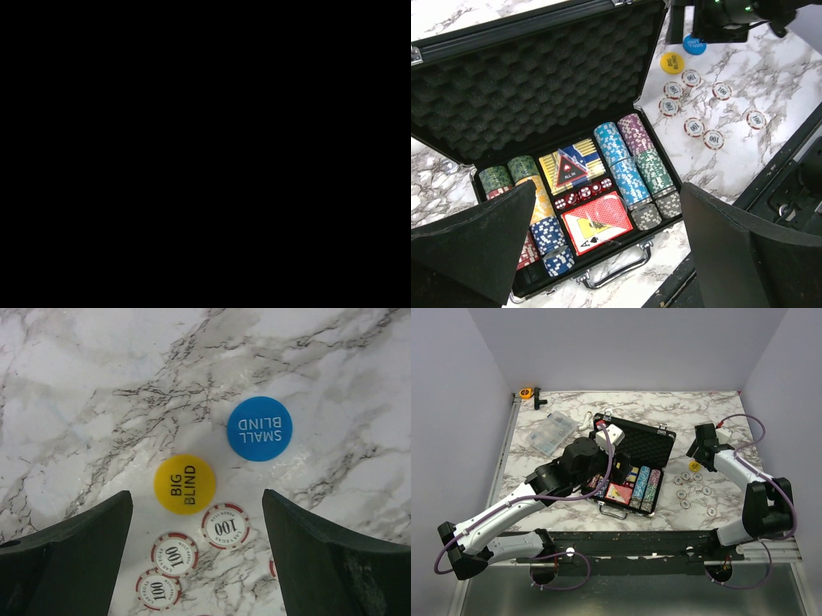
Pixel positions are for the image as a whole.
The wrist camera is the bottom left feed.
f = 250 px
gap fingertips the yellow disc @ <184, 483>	5.7 cm
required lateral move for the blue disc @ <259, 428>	right
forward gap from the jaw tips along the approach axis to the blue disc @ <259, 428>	6.4 cm
